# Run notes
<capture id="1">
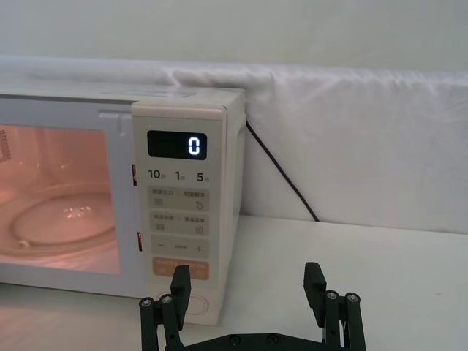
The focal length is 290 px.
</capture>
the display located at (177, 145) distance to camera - 25.5 centimetres
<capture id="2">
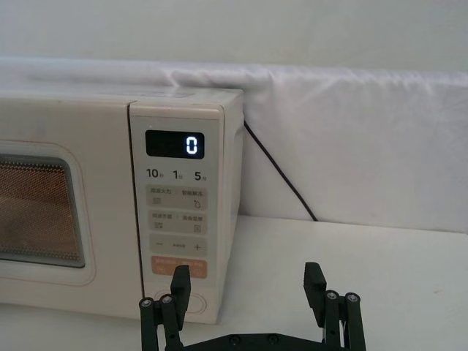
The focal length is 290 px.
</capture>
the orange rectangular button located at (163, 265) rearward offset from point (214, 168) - 4.2 centimetres
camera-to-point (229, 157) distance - 30.7 centimetres
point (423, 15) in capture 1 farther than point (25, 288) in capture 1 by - 15.8 centimetres
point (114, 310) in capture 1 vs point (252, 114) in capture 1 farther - point (252, 114) in capture 1
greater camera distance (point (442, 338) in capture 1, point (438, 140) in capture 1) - point (438, 140) in capture 1
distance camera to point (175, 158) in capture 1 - 26.0 centimetres
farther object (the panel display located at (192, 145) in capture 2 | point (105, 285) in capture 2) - point (105, 285) in capture 2
